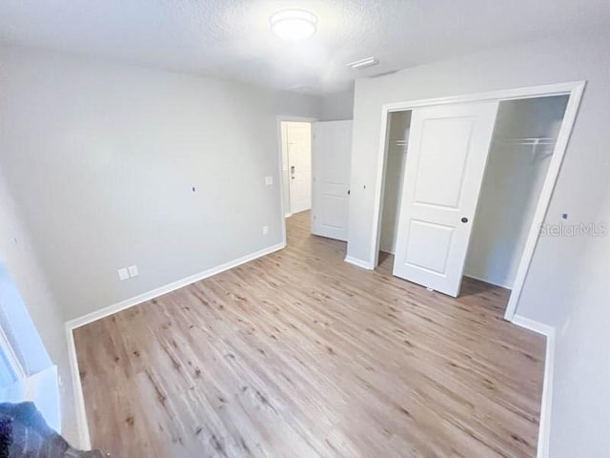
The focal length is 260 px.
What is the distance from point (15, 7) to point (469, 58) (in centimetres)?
299

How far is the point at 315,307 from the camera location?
265 cm

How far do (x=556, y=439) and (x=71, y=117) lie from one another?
3766mm

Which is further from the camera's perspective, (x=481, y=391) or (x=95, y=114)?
(x=95, y=114)

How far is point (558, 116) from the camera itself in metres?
2.39

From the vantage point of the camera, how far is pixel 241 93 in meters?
3.10

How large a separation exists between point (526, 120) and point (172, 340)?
3.91 meters

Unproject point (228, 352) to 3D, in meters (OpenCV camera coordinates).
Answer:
(-0.62, 1.00, 2.10)

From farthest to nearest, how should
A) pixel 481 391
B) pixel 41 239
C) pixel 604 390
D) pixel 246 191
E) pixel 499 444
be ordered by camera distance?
pixel 246 191, pixel 41 239, pixel 481 391, pixel 499 444, pixel 604 390

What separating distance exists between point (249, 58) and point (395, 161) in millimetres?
2245

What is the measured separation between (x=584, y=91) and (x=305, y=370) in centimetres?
277

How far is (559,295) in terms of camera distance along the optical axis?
212cm

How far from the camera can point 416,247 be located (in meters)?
2.95

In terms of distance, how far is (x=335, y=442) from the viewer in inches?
57.6

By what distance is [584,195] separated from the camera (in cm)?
190

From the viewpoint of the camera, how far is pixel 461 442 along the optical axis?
4.79 feet

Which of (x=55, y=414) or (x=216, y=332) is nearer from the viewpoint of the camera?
(x=55, y=414)

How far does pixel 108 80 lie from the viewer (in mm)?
2199

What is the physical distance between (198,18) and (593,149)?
2.74m

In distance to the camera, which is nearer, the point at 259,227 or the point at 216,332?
the point at 216,332

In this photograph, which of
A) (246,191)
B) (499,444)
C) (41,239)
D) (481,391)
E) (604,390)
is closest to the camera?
(604,390)

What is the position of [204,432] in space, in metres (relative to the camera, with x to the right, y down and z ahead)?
(-0.59, 1.20, 1.52)

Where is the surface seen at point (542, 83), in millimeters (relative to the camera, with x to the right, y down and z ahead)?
(1750, -1070, 1902)
